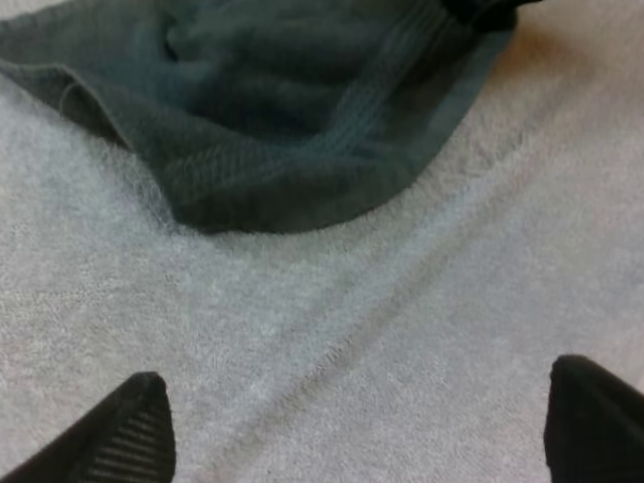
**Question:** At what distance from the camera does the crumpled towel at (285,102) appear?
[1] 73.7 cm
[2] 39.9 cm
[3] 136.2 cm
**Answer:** 2

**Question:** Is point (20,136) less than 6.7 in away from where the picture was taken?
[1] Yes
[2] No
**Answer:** 2

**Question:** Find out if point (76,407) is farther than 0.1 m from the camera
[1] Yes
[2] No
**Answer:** 1

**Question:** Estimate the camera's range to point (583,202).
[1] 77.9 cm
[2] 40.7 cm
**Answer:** 2

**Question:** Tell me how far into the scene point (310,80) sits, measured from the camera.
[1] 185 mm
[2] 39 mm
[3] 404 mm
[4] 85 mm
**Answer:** 3

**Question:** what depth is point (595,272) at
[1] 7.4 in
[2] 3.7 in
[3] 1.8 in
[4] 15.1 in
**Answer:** 4

